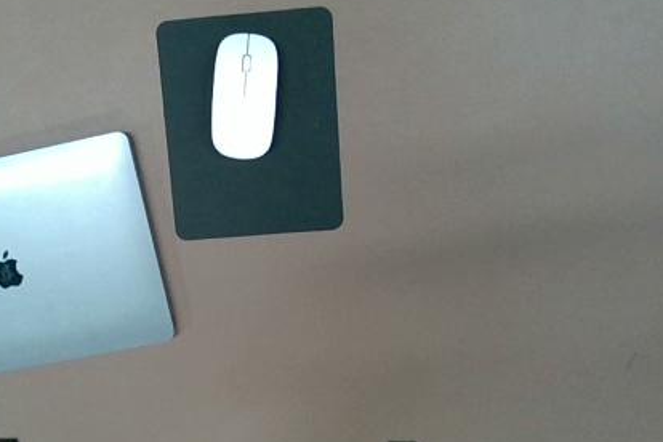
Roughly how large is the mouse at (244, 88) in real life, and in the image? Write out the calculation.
Actual size: about 11.4 cm
Endpoints: (240, 159), (248, 33)
Size in pixels = sqrt((248 - 240)^2 + (159 - 33)^2) = 126 px
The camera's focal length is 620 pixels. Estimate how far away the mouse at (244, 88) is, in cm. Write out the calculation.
Depth = focal length * actual size / size in pixels = 620 * 11.4 / 126 = 56.1 cm
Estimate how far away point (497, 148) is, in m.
0.591
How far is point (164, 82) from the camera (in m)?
0.588
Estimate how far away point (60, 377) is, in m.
0.645
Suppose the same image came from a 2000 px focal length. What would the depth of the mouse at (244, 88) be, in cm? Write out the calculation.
Depth = focal length * actual size / size in pixels = 2000 * 11.4 / 126 = 181.0 cm
